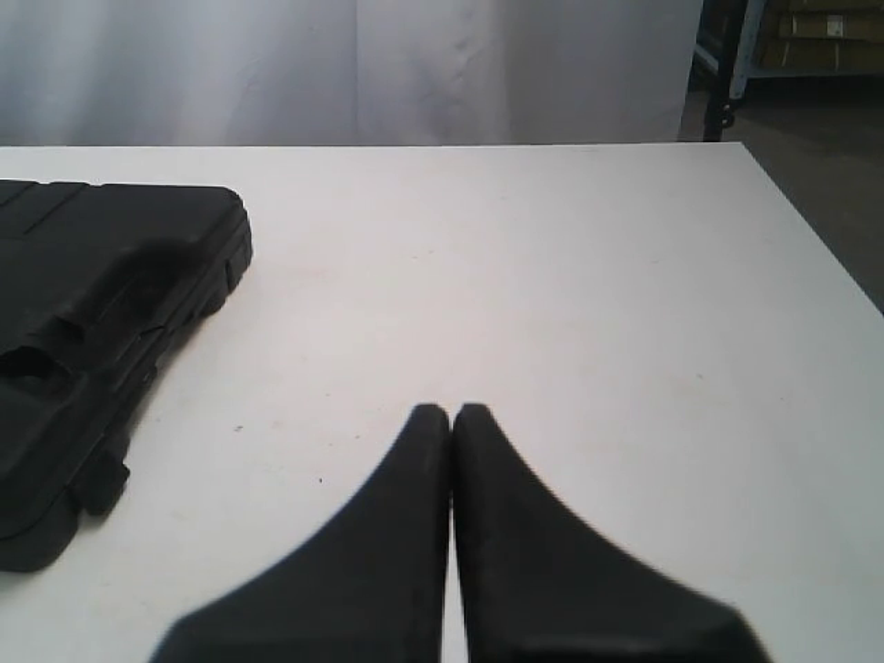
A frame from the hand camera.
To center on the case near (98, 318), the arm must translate left.
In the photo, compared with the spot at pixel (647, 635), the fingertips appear higher.
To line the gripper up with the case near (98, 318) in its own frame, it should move 19 cm left and 7 cm down.
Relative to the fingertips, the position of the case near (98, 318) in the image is higher.
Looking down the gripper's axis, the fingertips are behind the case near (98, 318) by 25 cm.
